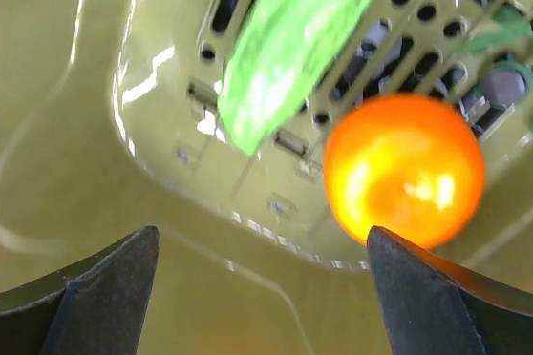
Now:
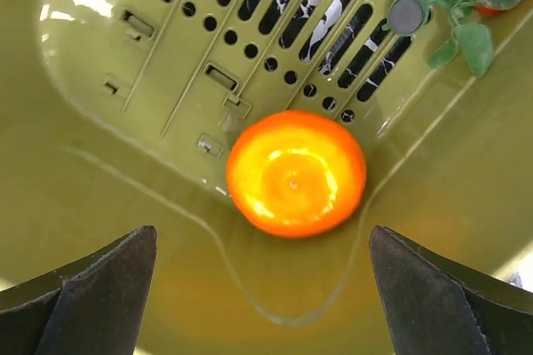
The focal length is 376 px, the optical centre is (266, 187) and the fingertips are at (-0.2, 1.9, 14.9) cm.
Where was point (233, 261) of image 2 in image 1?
[307, 331]
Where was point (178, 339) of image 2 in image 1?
out of view
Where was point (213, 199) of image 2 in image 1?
[287, 258]
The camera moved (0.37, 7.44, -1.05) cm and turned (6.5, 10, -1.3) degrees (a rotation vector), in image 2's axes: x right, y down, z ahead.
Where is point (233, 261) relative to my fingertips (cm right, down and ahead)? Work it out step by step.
In image 1: (307, 331)
Lens distortion: small
Without the rotation = (307, 331) rotated by (-6.5, -10, 1.3) degrees = (238, 382)
Disparity in y = 382 - 261 = 121 px
Pixels from centre = 382 - 187 = 195 px
Depth = (focal length · move down - pixels from centre · move ahead) / disparity = (376 · 7.44 - 195 · (-1.05)) / 121 = (2797.44 - (-204.75)) / 121 = 3002.19 / 121 = 24.8 cm
Right of the camera = (x - centre x) · depth / focal length = (233 - 266) · 24.8 / 376 = -2.2 cm
Down from the camera = (y - centre y) · depth / focal length = (261 - 187) · 24.8 / 376 = 4.9 cm
Offset = (right, down, depth) - fingertips = (-2.2, 4.9, 24.8) - (-0.2, 1.9, 14.9) = (-2.0, 3.0, 9.9) cm
Between the fingers? no
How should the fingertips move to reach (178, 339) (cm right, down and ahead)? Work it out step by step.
In image 1: out of view, so can't triangulate
Estimated depth ≈ 18.2 cm
Right of the camera = (x - centre x) · depth / focal length = (178 - 266) · 18.2 / 376 = -4.3 cm
Down from the camera = (y - centre y) · depth / focal length = (339 - 187) · 18.2 / 376 = 7.4 cm
Offset = (right, down, depth) - fingertips = (-4.3, 7.4, 18.2) - (-0.2, 1.9, 14.9) = (-4.1, 5.5, 3.3) cm
Between the fingers? no
